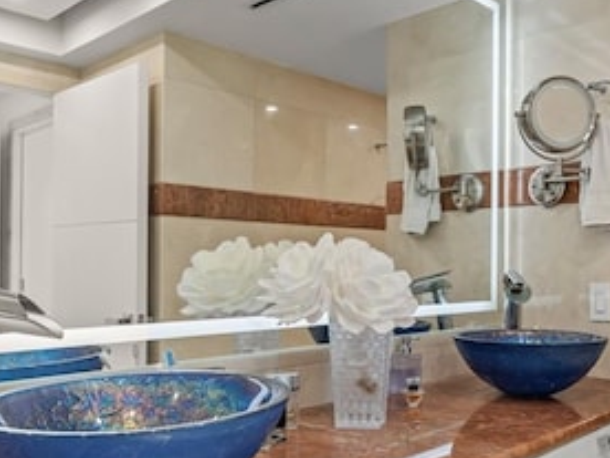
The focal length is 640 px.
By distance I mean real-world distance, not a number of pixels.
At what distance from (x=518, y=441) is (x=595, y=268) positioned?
92 cm

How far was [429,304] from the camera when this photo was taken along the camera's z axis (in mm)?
2025

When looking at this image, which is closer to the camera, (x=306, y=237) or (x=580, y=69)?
(x=306, y=237)

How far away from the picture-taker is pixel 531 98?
83.3 inches

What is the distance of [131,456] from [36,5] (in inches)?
33.8

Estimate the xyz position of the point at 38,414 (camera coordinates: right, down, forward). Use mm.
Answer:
(-406, 295, 1089)

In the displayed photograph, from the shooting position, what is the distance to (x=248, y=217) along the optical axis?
1.58 m

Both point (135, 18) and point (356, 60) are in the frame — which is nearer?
point (135, 18)

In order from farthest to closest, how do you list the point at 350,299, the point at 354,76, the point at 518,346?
the point at 354,76
the point at 518,346
the point at 350,299

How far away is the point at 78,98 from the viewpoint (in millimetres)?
1334

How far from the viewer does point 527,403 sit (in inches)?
62.8

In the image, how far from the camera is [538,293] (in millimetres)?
2120

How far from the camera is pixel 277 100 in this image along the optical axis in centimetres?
167

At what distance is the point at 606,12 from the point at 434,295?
1.07m

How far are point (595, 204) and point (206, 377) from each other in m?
1.34

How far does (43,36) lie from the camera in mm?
1292

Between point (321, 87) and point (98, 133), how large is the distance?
2.11 ft

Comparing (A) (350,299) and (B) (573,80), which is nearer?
(A) (350,299)

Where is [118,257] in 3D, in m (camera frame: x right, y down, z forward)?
(-0.37, 0.06, 1.42)

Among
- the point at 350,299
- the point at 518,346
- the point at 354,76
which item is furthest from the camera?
the point at 354,76

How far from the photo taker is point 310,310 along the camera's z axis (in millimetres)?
1318

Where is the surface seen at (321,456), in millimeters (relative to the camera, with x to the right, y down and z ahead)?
(37, 422, 1180)

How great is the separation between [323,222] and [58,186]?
654 mm
